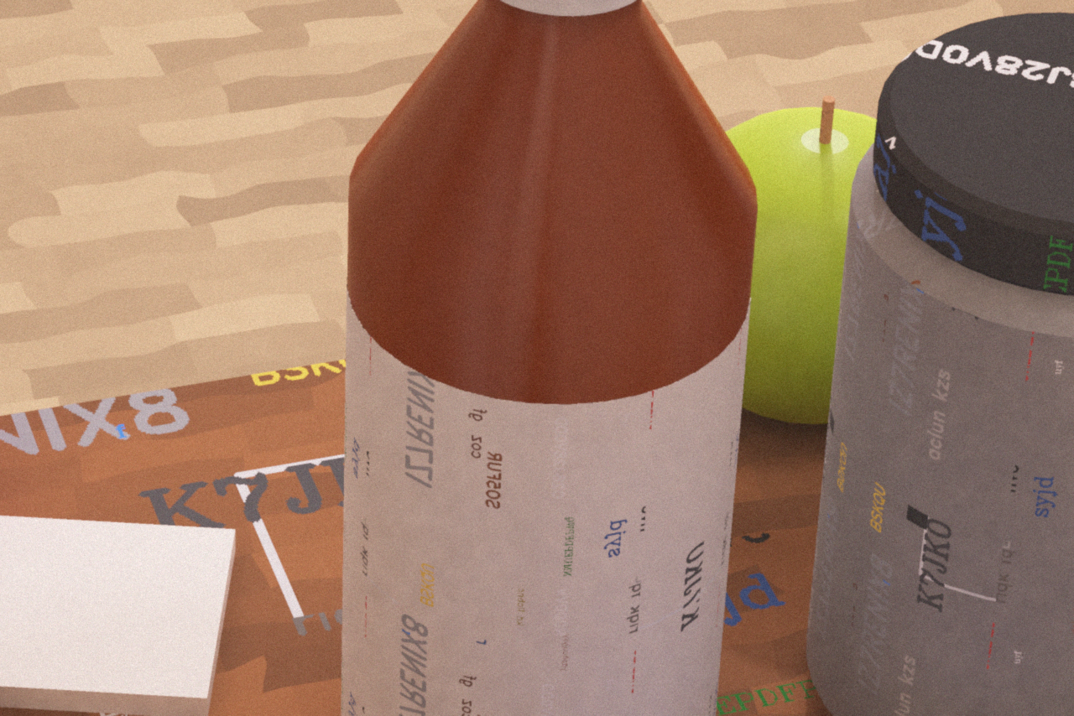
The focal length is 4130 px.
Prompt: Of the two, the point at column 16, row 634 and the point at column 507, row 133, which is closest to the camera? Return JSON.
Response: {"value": "point at column 507, row 133"}

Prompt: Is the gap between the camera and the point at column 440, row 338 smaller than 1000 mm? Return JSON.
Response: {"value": true}

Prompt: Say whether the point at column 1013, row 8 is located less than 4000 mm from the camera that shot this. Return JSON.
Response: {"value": true}

